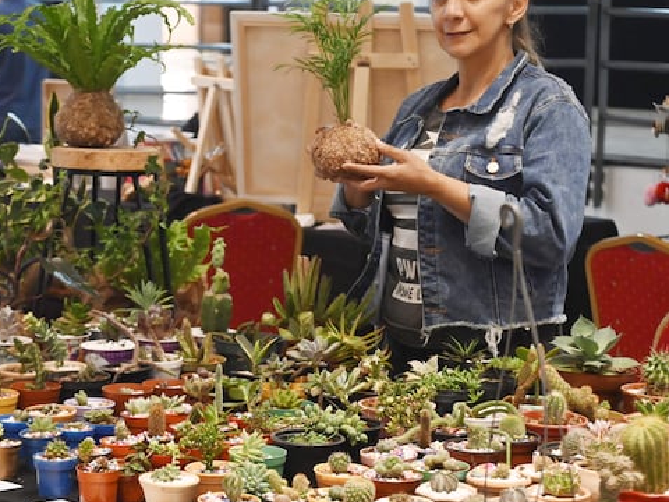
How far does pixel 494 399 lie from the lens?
7.90 feet

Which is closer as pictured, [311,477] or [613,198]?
[311,477]

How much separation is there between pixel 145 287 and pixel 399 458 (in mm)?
1032

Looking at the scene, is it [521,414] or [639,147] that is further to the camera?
[639,147]

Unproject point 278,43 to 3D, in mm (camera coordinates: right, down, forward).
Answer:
(-178, -653, 4874)

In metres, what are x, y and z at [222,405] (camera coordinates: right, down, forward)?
(-0.17, 0.24, 2.37)

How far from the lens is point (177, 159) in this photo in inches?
227

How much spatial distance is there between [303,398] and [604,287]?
1.55 m

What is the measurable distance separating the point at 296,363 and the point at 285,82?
237cm

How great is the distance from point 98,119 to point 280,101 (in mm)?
1836

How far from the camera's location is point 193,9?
14.0m

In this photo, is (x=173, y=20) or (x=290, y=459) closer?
(x=290, y=459)

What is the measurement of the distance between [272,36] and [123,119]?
1639mm

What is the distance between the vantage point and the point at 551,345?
8.60 feet

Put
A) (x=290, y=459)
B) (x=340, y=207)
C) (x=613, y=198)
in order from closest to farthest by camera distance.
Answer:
(x=290, y=459) → (x=340, y=207) → (x=613, y=198)

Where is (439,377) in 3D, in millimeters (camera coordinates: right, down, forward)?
(163, 196, 2397)

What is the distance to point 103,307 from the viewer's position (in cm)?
316

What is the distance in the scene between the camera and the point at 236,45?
4.85 meters

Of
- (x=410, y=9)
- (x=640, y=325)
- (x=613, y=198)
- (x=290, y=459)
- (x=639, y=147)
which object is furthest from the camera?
(x=639, y=147)

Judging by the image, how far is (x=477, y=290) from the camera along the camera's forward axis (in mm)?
2668

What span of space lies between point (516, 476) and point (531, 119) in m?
0.83

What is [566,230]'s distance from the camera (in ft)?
8.32

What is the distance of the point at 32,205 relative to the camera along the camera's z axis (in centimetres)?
325
